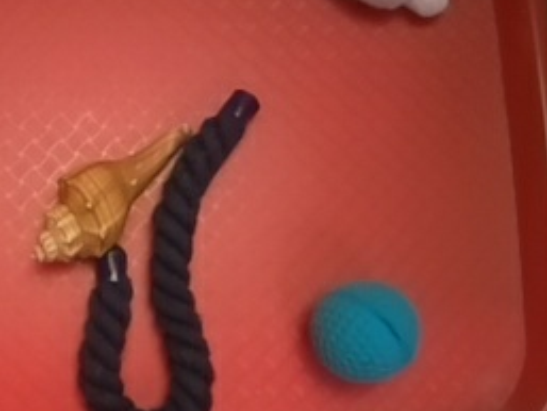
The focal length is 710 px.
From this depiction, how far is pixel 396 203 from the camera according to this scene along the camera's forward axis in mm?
337

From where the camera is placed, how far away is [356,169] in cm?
33.5

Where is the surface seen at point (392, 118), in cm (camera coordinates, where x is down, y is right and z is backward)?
(-3.9, 5.3, -34.4)

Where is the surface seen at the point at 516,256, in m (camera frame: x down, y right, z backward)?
(0.023, 0.108, -0.347)

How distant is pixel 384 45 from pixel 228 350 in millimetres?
157

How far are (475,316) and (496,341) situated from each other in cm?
1.5

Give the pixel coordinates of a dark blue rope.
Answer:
[164, 301]

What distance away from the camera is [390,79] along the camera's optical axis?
1.141 feet

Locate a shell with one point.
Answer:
(109, 196)

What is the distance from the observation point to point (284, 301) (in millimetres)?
315

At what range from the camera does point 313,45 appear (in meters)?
0.342

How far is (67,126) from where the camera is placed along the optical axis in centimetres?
30.6

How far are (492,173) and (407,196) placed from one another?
42mm

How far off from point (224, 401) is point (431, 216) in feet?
0.408

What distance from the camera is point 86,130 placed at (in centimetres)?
30.7

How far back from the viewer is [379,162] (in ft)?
1.111

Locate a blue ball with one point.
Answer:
(365,329)
